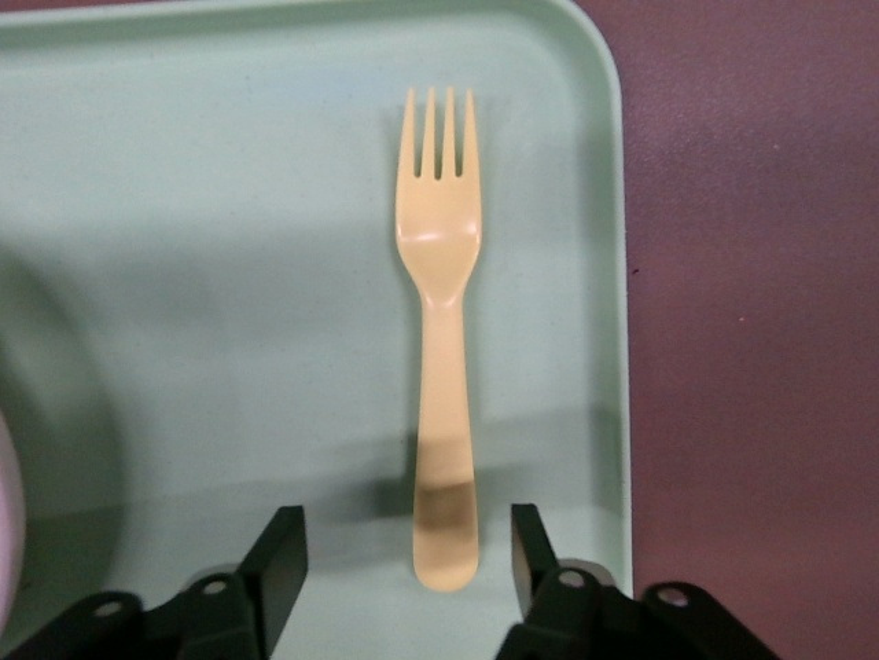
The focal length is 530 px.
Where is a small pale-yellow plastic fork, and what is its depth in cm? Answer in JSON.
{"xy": [440, 330], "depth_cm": 15.8}
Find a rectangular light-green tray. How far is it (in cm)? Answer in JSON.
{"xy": [206, 275], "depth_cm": 15.8}
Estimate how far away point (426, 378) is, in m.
0.162
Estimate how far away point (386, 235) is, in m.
0.160
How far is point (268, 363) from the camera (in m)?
0.165
